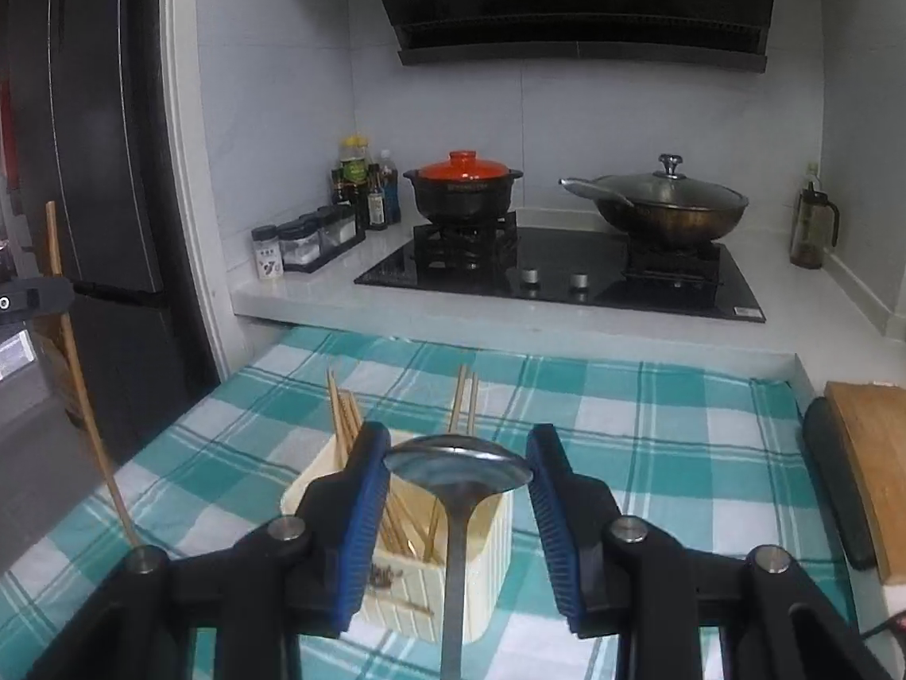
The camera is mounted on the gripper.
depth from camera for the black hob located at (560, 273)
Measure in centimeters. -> around 89.9 cm
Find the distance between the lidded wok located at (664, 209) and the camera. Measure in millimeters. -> around 746 mm
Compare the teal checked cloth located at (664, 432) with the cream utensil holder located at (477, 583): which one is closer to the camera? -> the cream utensil holder
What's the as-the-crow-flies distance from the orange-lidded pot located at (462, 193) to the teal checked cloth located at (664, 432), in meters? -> around 0.578 m
